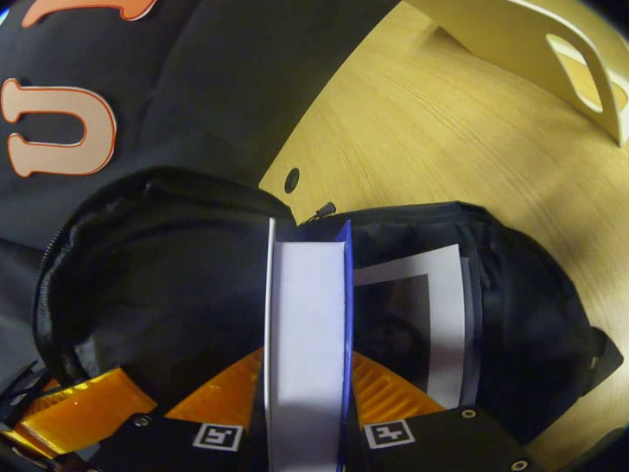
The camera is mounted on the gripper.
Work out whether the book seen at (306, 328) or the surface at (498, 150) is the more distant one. The surface at (498, 150)
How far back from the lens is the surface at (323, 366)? 10.1 centimeters
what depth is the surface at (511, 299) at 14.7 centimeters
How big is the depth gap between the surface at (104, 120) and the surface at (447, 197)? 13.4 centimeters
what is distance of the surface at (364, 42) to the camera 41.6 centimeters
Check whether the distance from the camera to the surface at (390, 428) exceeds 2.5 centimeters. Yes
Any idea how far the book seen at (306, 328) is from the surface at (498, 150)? 23.5 centimeters
